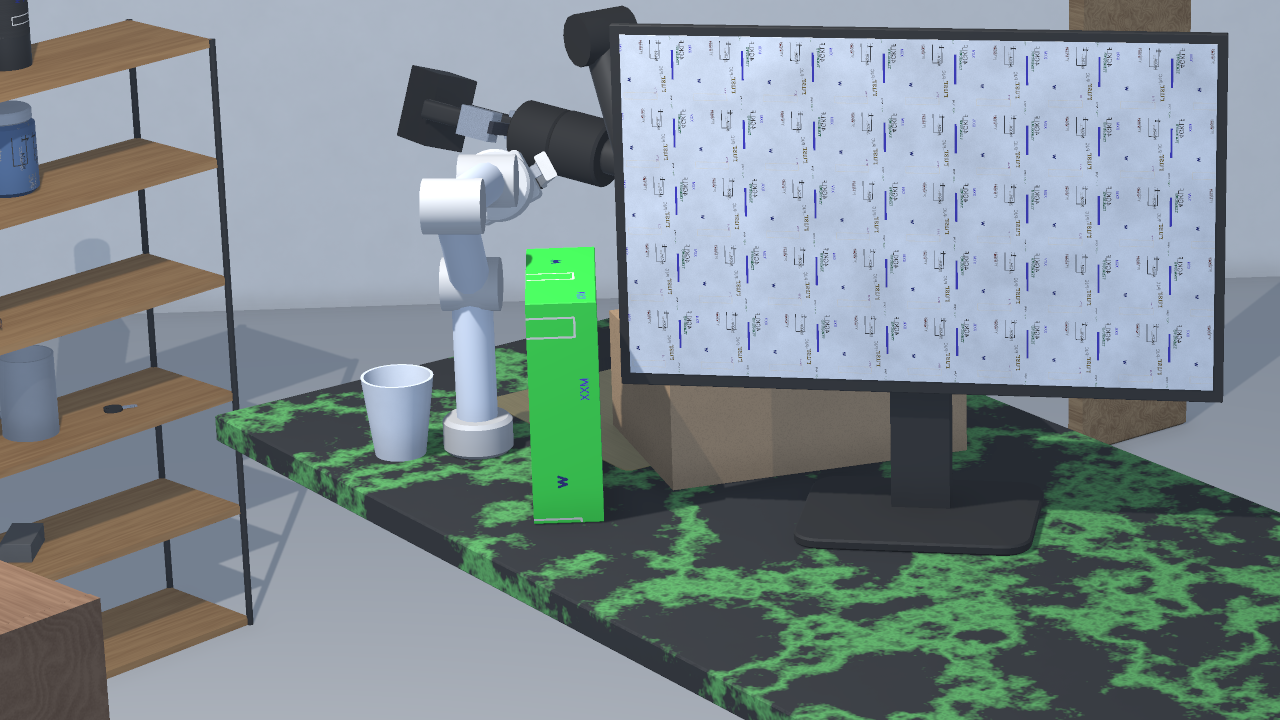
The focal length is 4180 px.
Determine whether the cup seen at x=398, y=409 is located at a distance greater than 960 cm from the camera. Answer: no
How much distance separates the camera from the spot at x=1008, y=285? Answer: 380 cm
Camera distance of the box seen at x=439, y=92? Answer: 465 cm
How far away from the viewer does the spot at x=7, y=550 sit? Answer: 521 cm
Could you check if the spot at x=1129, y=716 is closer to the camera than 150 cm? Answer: no
